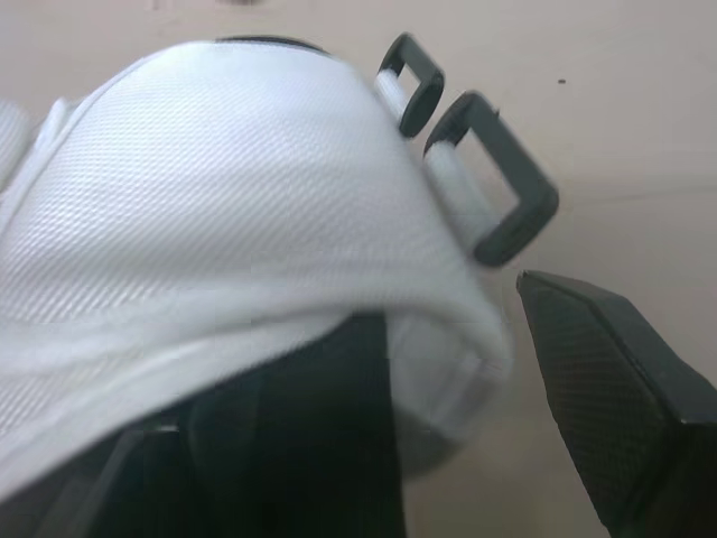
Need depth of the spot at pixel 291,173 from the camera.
around 7.1 cm
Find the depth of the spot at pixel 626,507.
around 6.2 cm
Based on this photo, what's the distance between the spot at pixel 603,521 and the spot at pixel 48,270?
around 9.4 cm
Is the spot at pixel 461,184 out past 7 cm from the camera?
yes
